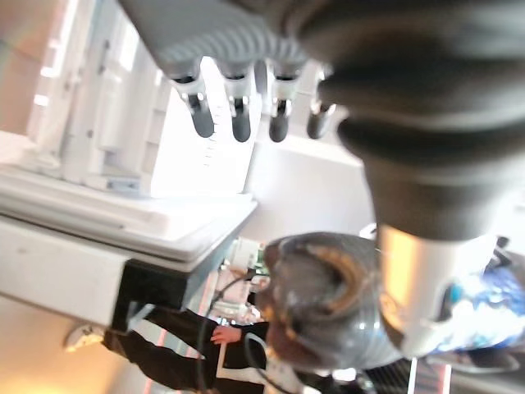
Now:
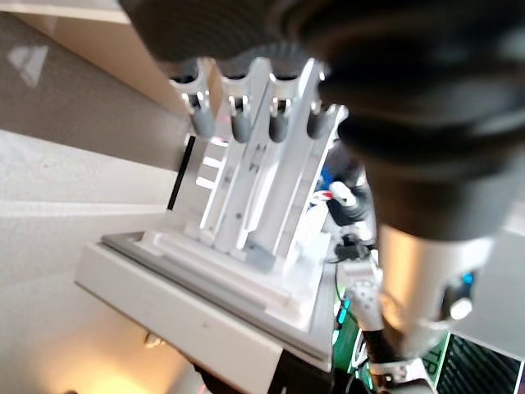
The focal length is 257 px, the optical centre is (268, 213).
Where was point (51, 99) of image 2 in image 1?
out of view
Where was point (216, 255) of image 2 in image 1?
[64, 185]
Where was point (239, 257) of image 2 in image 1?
[98, 186]
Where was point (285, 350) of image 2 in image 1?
[133, 259]
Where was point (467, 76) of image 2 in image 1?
on the gripper
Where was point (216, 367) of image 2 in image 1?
[44, 301]
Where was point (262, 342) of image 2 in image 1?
[103, 255]
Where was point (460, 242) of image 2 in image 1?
on the gripper
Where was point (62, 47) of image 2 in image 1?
out of view
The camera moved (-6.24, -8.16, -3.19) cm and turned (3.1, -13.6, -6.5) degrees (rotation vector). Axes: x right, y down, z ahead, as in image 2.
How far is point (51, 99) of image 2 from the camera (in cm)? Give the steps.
In image 1: out of view, so can't triangulate
Depth ≈ 56.5 cm
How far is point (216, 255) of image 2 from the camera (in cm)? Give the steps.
In image 1: (64, 185)
Lens distortion: small
Without the rotation = (64, 185) rotated by (-3.1, 13.6, 6.5) degrees = (153, 185)
Shift in y = 185 - 255 = -70 px
Pixels from centre = 185 - 213 = -28 px
Depth = (focal length × move down - pixels from centre × move ahead) / shift = (257 × (-8.16) - (-28) × (-3.19)) / (-70) = (-2097.12 - 89.32) / (-70) = -2186.44 / (-70) = 31.2 cm
